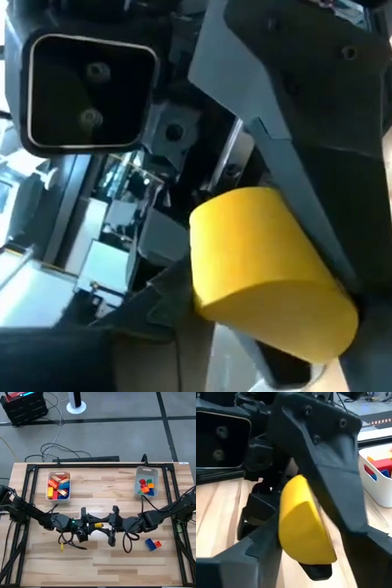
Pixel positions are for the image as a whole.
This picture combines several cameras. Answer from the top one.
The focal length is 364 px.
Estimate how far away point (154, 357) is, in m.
0.048
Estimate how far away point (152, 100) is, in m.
0.146
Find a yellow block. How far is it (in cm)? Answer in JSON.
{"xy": [261, 281], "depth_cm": 6.6}
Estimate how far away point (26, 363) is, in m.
0.036
